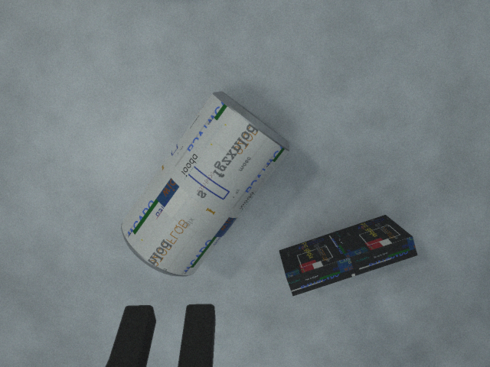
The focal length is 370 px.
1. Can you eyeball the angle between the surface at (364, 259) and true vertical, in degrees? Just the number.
90
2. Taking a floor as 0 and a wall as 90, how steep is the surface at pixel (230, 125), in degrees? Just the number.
21
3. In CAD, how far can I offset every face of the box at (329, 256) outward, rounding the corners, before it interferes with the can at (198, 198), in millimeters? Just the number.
53
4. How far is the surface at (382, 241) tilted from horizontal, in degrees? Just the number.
89
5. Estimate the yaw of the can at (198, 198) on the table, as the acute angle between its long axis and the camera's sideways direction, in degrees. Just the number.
53
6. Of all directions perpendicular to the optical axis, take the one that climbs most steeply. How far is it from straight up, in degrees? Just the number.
76
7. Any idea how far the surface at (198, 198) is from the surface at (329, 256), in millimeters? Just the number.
111
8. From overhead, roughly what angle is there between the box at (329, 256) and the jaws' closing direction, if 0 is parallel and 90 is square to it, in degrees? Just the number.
19
